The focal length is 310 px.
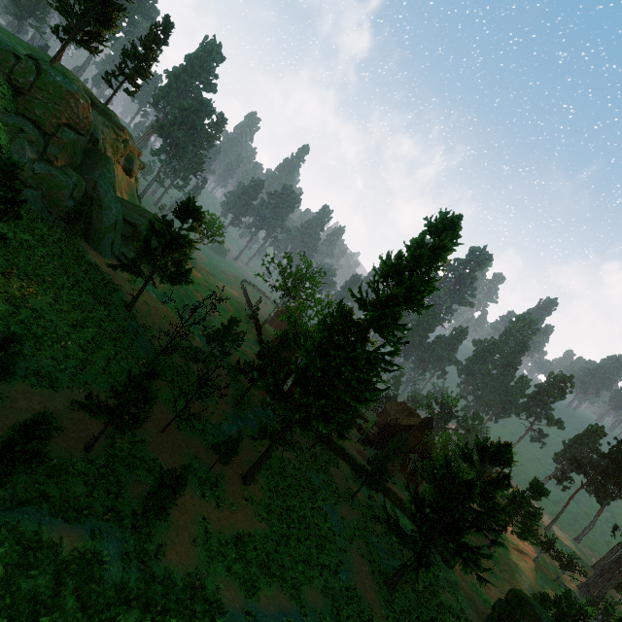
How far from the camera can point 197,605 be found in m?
14.5

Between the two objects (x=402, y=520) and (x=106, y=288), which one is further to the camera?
(x=402, y=520)

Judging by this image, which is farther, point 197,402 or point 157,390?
point 197,402

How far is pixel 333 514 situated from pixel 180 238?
26679mm

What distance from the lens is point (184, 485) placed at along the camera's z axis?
16047mm

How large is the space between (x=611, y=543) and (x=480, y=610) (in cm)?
8052

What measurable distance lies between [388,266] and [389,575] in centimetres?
2404

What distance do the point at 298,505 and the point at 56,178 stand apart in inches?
1380

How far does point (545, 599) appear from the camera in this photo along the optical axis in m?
27.5

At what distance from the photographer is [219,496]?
21.3 meters

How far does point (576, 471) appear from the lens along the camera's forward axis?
7244 cm

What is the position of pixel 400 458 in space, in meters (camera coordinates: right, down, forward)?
(11.81, 19.34, 40.84)

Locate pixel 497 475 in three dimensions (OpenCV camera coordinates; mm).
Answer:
(13268, 11744, 22172)

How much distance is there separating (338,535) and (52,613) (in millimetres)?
20112

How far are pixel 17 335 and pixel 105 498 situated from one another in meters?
8.79

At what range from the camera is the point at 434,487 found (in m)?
22.0

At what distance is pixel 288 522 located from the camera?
2322 centimetres

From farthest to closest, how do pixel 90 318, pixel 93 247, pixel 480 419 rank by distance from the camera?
pixel 480 419 → pixel 93 247 → pixel 90 318

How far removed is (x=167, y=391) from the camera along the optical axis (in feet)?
83.8

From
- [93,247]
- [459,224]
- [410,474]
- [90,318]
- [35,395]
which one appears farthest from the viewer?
[410,474]

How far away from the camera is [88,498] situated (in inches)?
577

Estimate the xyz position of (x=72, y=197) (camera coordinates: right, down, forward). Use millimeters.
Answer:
(-22572, -10711, 29422)

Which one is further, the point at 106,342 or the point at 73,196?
the point at 73,196
